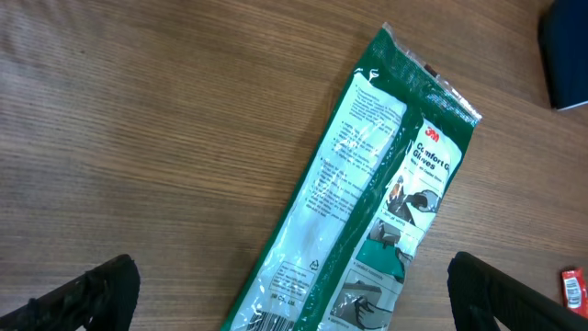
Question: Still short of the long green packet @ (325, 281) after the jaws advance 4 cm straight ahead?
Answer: Yes

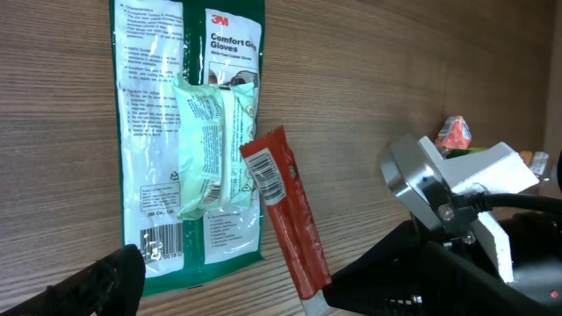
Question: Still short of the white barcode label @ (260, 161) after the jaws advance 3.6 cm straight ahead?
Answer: Yes

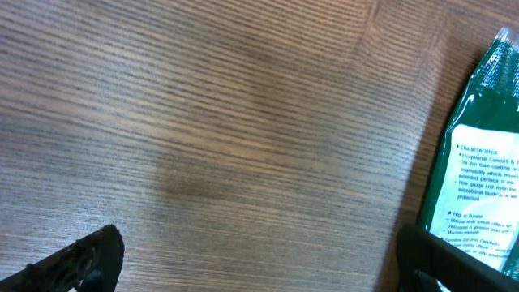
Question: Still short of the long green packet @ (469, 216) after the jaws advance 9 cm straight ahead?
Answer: No

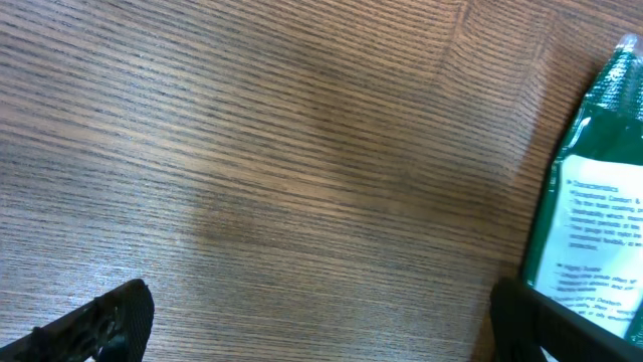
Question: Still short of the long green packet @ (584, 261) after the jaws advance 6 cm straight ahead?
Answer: No

